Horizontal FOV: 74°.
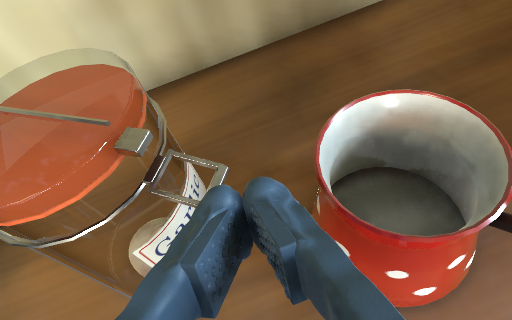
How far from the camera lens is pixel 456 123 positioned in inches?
7.06

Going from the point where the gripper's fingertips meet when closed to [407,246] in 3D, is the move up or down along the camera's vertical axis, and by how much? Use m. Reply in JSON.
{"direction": "down", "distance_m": 0.019}

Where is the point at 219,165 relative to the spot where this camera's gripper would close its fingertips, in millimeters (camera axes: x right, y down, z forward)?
(-14, -18, 23)

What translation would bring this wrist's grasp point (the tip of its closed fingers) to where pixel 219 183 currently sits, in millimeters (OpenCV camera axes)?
(-13, -10, 18)

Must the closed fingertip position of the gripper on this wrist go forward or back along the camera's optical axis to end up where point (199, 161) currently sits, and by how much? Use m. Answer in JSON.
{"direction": "forward", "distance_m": 0.025}

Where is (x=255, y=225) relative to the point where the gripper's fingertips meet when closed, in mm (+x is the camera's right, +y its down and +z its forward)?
(3, 3, -13)

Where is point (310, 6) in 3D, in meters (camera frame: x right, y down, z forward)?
(0.059, -0.165, 0.364)

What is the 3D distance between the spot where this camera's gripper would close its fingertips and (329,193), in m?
0.04

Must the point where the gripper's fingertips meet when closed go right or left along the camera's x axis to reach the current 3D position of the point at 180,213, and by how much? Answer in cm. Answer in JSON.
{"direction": "left", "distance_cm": 3.9}

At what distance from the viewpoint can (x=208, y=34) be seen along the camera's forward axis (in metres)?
0.35

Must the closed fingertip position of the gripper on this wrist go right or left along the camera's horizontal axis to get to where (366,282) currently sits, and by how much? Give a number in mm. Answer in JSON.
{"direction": "right", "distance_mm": 28}

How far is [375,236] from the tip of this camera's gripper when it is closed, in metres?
0.06

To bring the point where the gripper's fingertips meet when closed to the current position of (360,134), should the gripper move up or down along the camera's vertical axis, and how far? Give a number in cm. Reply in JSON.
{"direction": "up", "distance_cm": 3.6}

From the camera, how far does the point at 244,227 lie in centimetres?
12.4

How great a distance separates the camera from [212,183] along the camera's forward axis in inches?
5.99

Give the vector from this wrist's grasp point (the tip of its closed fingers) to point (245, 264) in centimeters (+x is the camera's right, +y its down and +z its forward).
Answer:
(-0.4, 5.4, 10.7)

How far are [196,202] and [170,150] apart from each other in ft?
0.10

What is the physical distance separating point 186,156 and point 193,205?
0.03 m

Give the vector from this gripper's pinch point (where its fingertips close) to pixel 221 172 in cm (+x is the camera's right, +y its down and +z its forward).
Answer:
(-1.3, -1.4, 2.1)

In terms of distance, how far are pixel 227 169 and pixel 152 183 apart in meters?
0.03
